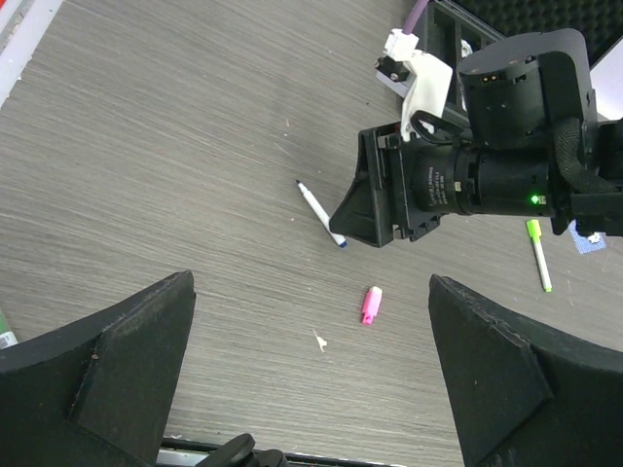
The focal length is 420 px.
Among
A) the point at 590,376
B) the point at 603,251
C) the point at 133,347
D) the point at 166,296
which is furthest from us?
the point at 603,251

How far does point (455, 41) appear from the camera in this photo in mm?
612

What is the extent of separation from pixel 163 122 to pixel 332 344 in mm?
272

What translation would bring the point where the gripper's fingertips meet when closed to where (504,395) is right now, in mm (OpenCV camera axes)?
(43, 17, -59)

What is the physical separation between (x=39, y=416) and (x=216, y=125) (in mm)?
397

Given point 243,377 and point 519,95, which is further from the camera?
point 243,377

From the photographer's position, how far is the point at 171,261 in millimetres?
368

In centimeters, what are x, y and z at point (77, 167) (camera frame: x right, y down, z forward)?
(-19.9, -5.6, 35.8)

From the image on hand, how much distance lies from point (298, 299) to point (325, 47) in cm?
34.0

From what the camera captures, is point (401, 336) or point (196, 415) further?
point (401, 336)

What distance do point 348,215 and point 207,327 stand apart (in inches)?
6.36

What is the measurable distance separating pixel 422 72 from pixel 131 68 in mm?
280

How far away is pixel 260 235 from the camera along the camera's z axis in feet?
1.36

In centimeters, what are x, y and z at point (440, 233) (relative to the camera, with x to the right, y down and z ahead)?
(16.3, 0.1, 53.0)

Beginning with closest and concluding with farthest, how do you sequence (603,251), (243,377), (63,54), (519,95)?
(519,95) → (243,377) → (63,54) → (603,251)

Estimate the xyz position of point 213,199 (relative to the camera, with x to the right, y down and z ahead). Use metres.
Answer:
(-0.094, -0.032, 0.405)

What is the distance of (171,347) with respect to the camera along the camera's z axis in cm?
12.9

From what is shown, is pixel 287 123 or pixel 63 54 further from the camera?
pixel 287 123

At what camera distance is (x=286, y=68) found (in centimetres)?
50.6

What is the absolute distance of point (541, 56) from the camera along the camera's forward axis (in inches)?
9.02

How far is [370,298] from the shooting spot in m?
0.44

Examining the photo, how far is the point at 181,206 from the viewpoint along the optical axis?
1.273 feet

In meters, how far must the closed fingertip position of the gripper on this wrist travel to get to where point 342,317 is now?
0.28

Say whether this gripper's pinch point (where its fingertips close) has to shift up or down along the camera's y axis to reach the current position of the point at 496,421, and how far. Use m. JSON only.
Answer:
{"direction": "down", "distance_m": 0.024}

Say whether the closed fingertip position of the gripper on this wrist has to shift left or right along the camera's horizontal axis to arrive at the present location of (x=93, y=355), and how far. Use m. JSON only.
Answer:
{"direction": "left", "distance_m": 0.043}

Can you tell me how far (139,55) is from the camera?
422mm
